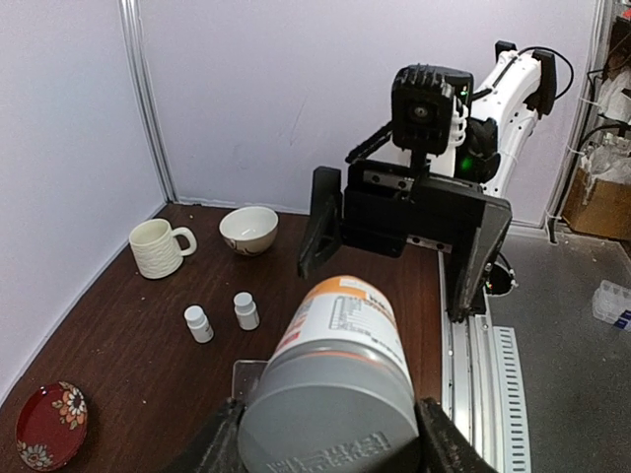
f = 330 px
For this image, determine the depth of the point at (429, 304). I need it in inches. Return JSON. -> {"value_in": 21.4}
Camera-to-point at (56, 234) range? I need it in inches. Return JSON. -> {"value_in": 20.8}
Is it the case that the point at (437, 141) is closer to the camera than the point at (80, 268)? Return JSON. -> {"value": true}
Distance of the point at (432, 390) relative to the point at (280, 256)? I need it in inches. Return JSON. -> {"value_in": 15.1}
